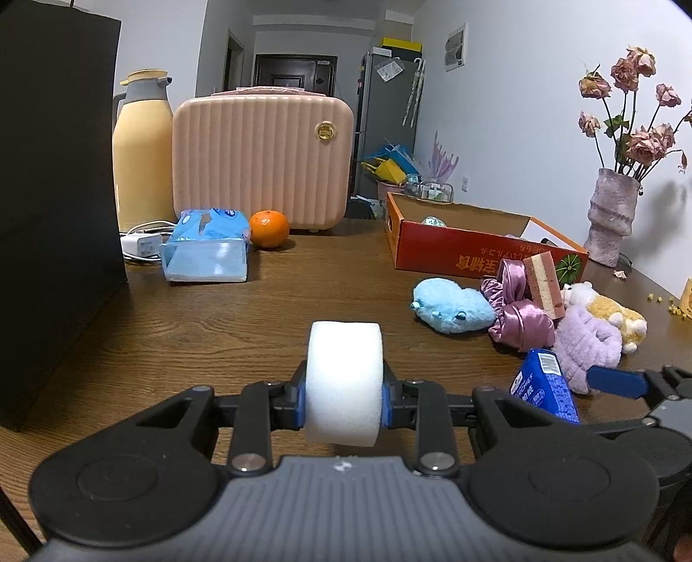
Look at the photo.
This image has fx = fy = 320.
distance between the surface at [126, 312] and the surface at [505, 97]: 186 cm
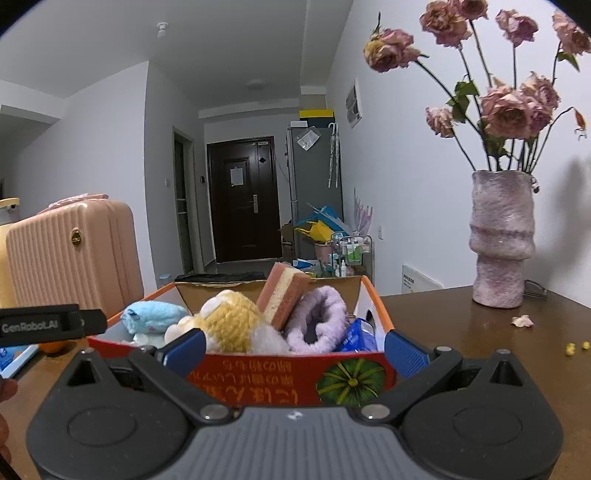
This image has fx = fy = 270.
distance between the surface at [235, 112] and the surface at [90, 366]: 483 cm
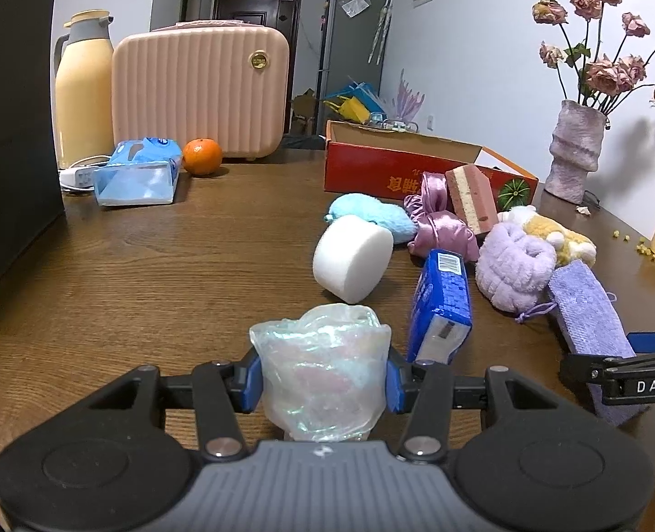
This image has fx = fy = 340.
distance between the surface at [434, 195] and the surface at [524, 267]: 12 cm
